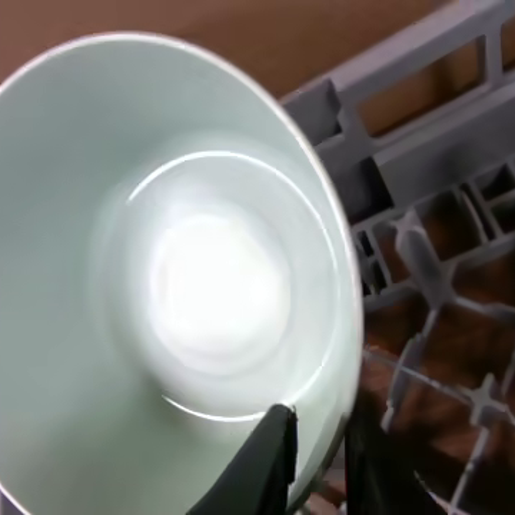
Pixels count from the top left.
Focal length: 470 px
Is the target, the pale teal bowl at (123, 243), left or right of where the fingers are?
left
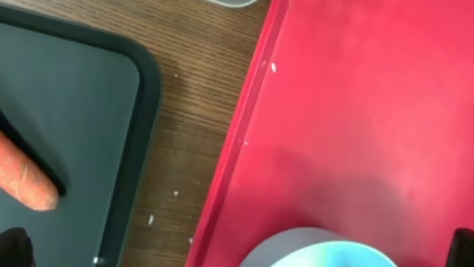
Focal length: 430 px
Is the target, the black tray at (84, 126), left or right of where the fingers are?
left
